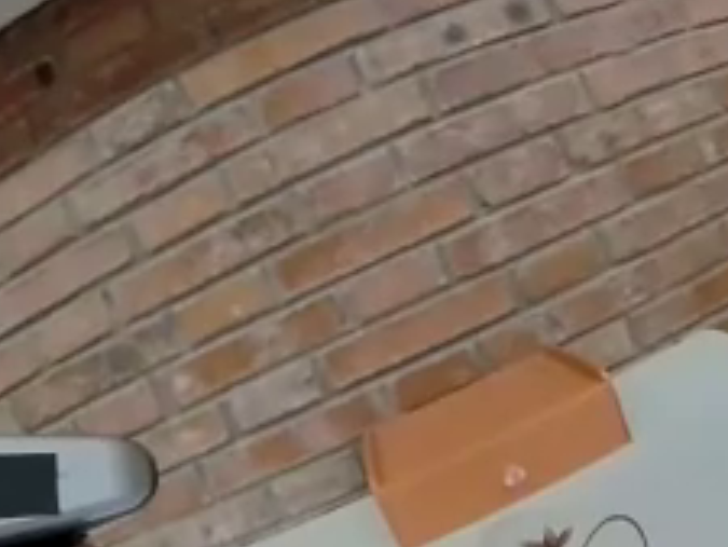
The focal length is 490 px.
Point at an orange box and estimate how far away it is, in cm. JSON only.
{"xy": [451, 464], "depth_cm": 42.7}
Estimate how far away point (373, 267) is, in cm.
53.8
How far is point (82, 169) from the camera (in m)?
0.497
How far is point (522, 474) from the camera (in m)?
0.427
